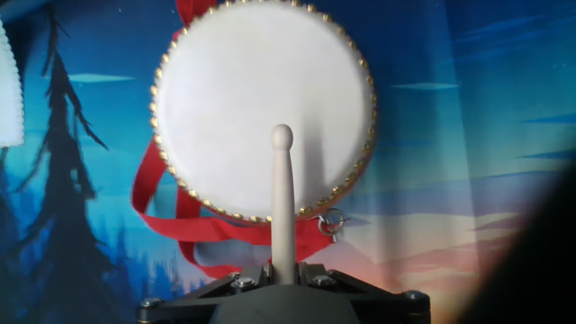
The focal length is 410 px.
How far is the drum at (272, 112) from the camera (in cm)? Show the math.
True size ≈ 16.3 cm
Edge pixels: (152, 112), (375, 112)
Apparent size = 375 - 152 = 223 px
Distance = focal length · true size / apparent size = 410 · 16.3 / 223 = 30.0 cm
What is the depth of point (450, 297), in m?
0.396
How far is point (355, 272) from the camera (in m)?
0.400
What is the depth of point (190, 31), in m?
0.296
